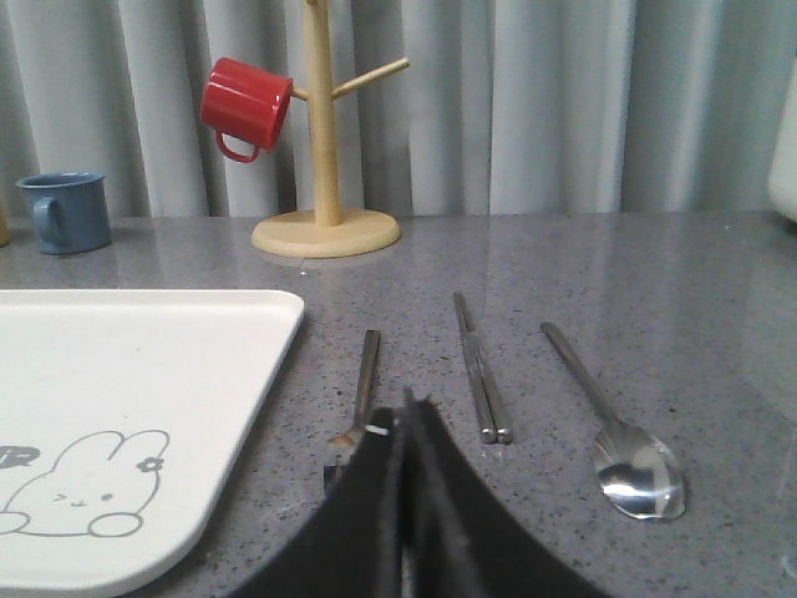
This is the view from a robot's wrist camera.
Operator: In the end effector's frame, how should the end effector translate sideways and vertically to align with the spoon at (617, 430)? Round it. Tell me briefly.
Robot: Move the gripper 10 centimeters right and 9 centimeters down.
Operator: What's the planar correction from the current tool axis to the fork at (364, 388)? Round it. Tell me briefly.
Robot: Move 2 centimeters left and 10 centimeters down.
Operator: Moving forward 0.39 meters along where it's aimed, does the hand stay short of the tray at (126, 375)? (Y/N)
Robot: N
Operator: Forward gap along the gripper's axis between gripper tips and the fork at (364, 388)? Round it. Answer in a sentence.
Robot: Along where the gripper points, the separation between its tips and the fork at (364, 388) is 19 centimeters.
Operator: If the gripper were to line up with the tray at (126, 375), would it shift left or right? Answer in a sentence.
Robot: With respect to the fingers, the tray at (126, 375) is located on the left.
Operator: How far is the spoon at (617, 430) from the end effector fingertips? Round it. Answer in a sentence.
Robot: From the end effector fingertips to the spoon at (617, 430) it is 20 centimeters.
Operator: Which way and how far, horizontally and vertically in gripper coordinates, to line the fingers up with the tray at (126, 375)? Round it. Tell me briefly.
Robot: Move the gripper 16 centimeters left and 10 centimeters down.
